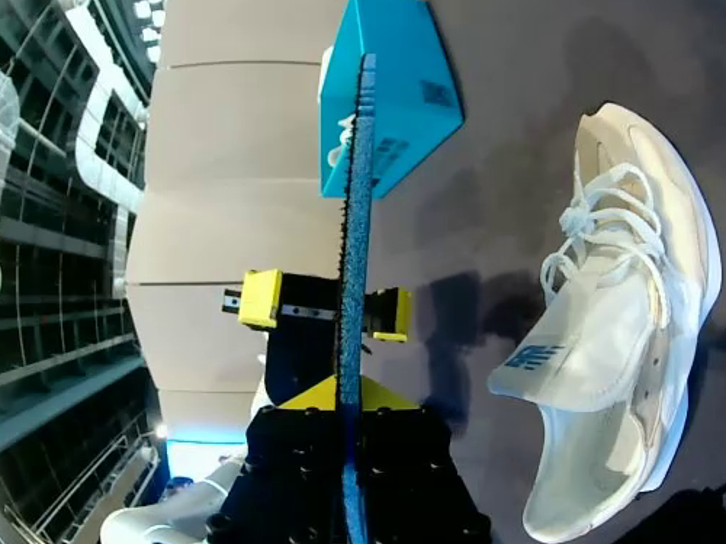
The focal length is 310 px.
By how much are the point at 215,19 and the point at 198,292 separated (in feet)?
5.780

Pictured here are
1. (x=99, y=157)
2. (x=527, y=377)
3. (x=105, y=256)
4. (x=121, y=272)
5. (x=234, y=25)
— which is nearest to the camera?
(x=527, y=377)

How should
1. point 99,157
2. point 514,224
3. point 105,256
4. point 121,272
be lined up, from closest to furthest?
point 514,224, point 99,157, point 105,256, point 121,272

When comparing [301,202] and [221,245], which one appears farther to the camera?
[301,202]

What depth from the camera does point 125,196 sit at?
191.29 inches

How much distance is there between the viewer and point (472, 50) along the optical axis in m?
0.319

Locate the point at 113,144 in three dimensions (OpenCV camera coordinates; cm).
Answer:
(-500.1, -256.8, 423.3)

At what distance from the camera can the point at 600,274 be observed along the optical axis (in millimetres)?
114

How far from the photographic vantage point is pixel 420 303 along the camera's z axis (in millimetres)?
533

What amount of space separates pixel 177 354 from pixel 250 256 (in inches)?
30.35

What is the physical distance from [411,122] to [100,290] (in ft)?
22.847

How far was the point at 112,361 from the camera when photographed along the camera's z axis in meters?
4.697

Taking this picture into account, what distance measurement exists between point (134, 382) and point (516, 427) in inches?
322.26

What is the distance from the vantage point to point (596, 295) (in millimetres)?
107

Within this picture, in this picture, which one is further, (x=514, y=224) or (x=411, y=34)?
(x=411, y=34)

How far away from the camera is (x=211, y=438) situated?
5.308ft

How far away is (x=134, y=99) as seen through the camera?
13.933 ft

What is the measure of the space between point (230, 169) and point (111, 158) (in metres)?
5.251

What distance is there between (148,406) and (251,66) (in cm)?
773.4

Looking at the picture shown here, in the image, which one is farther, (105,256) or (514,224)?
(105,256)

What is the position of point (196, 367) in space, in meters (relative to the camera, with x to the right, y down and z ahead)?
(-1.009, 0.594, 1.606)

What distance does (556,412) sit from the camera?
15.3cm

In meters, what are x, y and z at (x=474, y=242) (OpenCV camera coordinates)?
(0.145, -0.037, 0.379)
